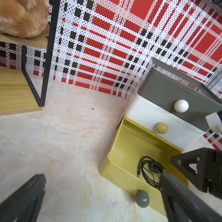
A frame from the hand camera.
Looking down the gripper's axis, how far ahead of the tips is the yellow knob at pixel (162, 127)?
(A) 20.5 centimetres
(B) 37.4 centimetres
(C) 11.3 centimetres
(D) 6.2 centimetres
Answer: A
Relative to the gripper, how far over to the left or right is the yellow knob at pixel (162, 127)?
(A) 15.5 centimetres to the left
(B) 15.5 centimetres to the right
Answer: B
Is the white knob at pixel (181, 105) beyond where the jaws end up after a 30 centimetres advance along their pointing direction?
(A) Yes
(B) No
Answer: B
Report the distance the grey knob at pixel (142, 198) lies ahead of the fingertips along the gripper's heading.
(A) 8.2 centimetres
(B) 3.9 centimetres
(C) 0.9 centimetres
(D) 1.9 centimetres
Answer: A
